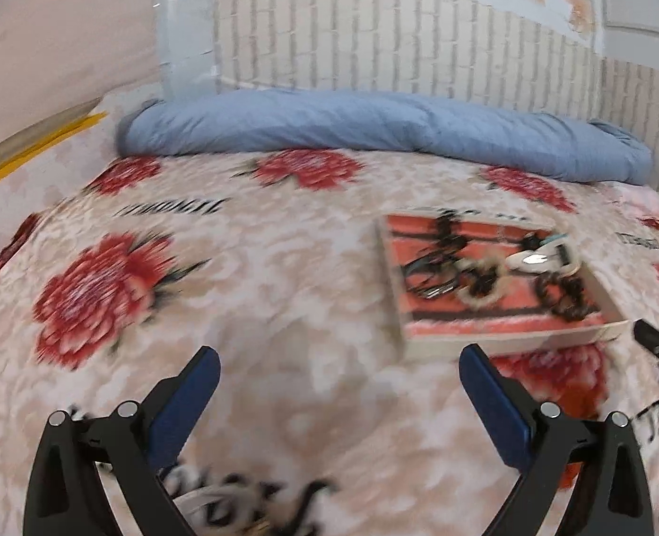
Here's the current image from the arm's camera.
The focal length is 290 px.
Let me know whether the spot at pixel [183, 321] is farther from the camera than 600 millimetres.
no

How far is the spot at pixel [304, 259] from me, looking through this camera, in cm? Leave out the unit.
37.0

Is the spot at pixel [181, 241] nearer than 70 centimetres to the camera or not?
yes

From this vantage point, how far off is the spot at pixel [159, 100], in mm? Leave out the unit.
895

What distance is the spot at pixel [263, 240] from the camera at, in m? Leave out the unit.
0.407

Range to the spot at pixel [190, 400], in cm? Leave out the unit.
8.3

